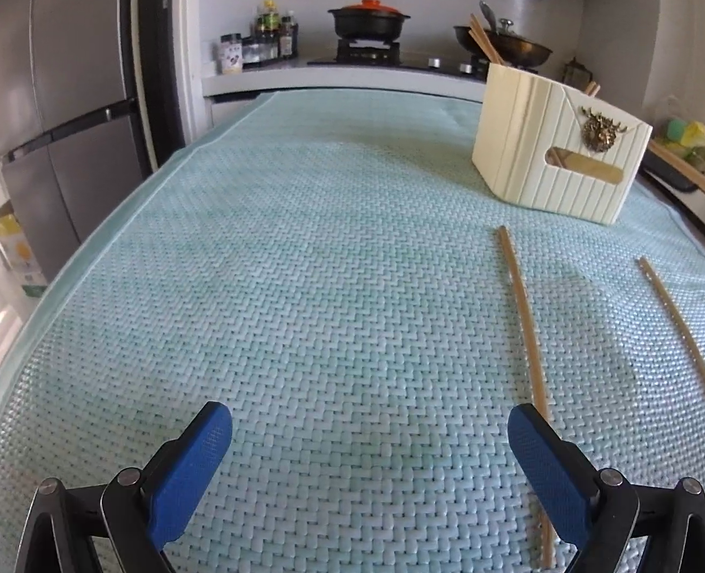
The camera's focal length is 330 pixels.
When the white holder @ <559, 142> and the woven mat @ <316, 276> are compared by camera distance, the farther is the white holder.
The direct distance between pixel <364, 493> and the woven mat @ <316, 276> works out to 12 centimetres.
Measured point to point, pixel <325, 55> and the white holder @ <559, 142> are 117 centimetres apart.
